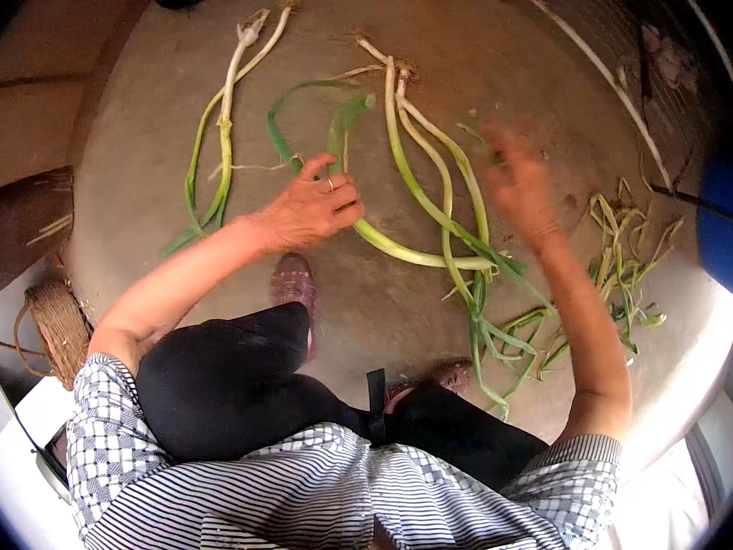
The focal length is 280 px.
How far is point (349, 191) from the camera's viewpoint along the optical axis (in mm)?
304

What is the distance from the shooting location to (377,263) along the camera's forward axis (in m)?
0.496

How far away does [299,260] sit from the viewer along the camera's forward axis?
18.96 inches

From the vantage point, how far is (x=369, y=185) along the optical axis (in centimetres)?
44.1

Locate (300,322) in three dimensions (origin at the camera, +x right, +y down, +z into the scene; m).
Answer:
(-0.095, 0.069, 0.398)

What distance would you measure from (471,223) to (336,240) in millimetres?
234

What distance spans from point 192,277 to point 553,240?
367 millimetres

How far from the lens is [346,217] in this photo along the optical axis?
310 millimetres

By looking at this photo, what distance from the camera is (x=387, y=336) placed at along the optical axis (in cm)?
52.7

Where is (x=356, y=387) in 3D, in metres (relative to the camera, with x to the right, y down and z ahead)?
(-0.020, 0.240, 0.571)

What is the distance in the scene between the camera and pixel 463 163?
0.385 m

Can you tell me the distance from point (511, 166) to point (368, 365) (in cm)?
44.9

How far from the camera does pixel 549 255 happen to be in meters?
0.236

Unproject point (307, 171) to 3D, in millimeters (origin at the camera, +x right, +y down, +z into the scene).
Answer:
(-63, -111, 285)

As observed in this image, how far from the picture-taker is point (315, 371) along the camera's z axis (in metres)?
0.575
